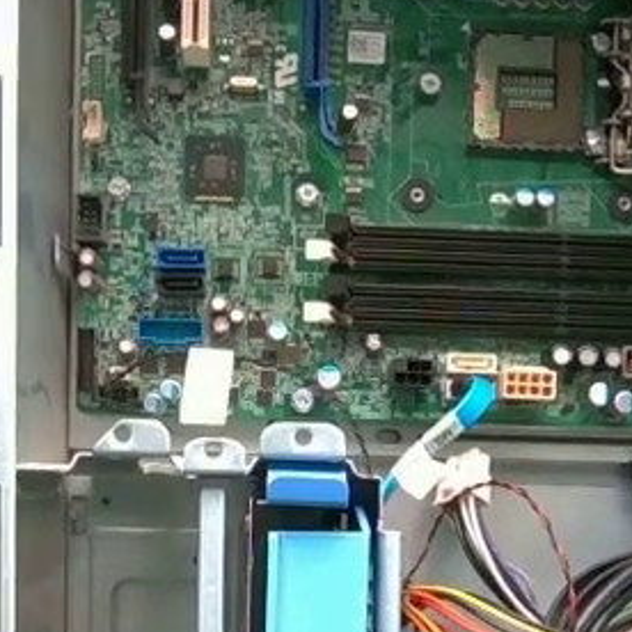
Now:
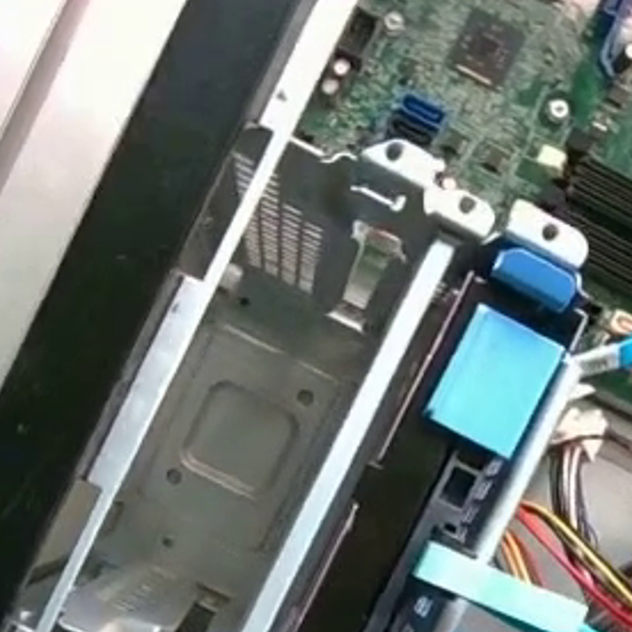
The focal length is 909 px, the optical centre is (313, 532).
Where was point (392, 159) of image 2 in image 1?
[124, 440]
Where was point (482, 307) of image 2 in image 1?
[272, 534]
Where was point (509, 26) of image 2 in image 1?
[226, 137]
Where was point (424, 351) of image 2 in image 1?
[242, 583]
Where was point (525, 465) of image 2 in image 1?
out of view
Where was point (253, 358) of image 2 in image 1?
[136, 547]
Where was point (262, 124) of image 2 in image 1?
out of view
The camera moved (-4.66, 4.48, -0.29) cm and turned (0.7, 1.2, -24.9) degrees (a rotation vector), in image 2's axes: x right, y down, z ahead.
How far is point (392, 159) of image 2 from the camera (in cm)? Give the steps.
In image 1: (124, 440)
Lens distortion: small
Corrected for the turn = (124, 440) rotated by (-0.7, -1.2, 24.9) degrees = (159, 375)
Disparity in x = 159 - 392 = -233 px
Pixels from centre = 159 - 313 = -154 px
Depth = (focal length * move right - pixels from centre * move ahead) / disparity = (909 * (-4.66) - (-154) * (-0.29)) / (-233) = (-4235.94 - 44.66) / (-233) = -4280.6 / (-233) = 18.4 cm
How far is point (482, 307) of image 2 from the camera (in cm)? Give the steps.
In image 1: (272, 534)
Lens distortion: small
Corrected for the turn = (272, 534) rotated by (-0.7, -1.2, 24.9) degrees = (254, 523)
Disparity in x = 254 - 482 = -228 px
Pixels from centre = 254 - 313 = -59 px
Depth = (focal length * move right - pixels from centre * move ahead) / disparity = (909 * (-4.66) - (-59) * (-0.29)) / (-228) = (-4235.94 - 17.11) / (-228) = -4253.05 / (-228) = 18.7 cm
